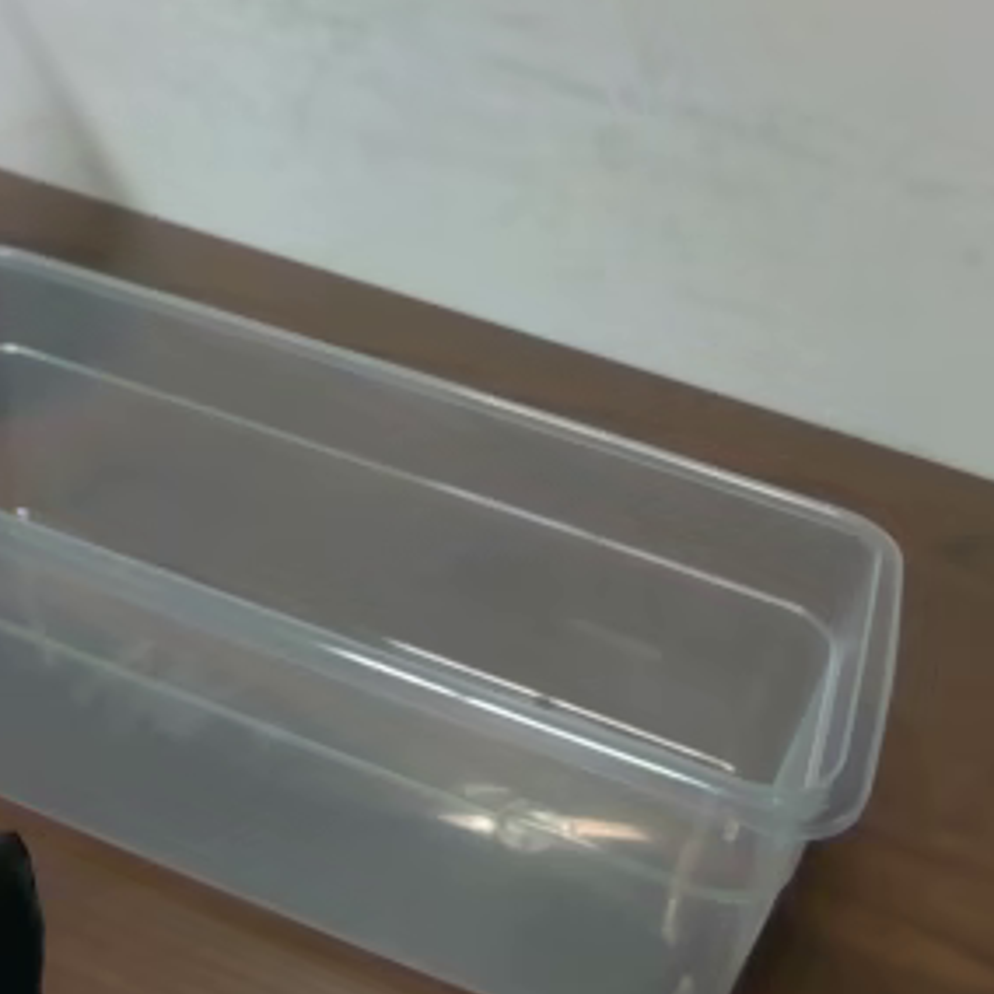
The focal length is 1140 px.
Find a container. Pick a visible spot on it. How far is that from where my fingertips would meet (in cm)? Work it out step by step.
Where the fingertips would meet: at (592, 933), depth ≈ 9.5 cm
Container: at (134, 579), depth ≈ 24.4 cm
Ahead = object depth - fingertip depth = 24.4 - 9.5 = 14.9 cm
Right of the fingertips ≈ -9.9 cm
Down from the fingertips ≈ -2.1 cm
Distance = sqrt(ahead^2 + right^2 + down^2) = sqrt(14.9^2 + (-9.9)^2 + (-2.1)^2) = 18.0 cm
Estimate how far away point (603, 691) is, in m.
0.373
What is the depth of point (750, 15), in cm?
54.1
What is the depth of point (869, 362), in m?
0.595
